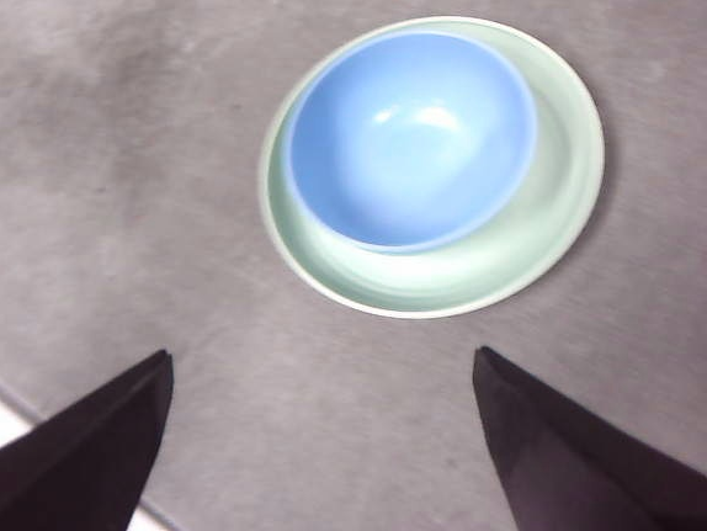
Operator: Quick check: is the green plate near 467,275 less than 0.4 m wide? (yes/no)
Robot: Yes
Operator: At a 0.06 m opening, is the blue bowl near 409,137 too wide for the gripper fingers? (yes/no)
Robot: Yes
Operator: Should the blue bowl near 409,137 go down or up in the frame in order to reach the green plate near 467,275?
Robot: down
